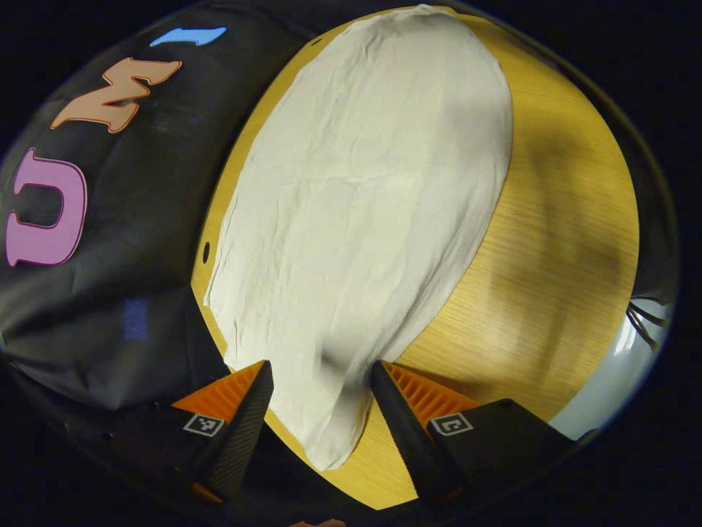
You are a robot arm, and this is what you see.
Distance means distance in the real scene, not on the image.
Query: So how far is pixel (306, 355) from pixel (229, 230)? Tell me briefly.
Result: Roughly 28.7 centimetres in a straight line.
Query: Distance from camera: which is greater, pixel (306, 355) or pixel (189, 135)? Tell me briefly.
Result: I think pixel (189, 135).
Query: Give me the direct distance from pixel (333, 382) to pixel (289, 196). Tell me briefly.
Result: My estimate is 22.2 centimetres.
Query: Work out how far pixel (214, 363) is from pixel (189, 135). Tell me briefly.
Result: Close to 74.4 centimetres.
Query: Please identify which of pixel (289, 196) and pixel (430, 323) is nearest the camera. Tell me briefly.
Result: Pretty sure it's pixel (430, 323).
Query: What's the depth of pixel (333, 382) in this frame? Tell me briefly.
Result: Roughly 15.7 centimetres from the viewpoint.
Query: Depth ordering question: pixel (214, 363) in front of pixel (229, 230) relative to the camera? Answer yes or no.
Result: no
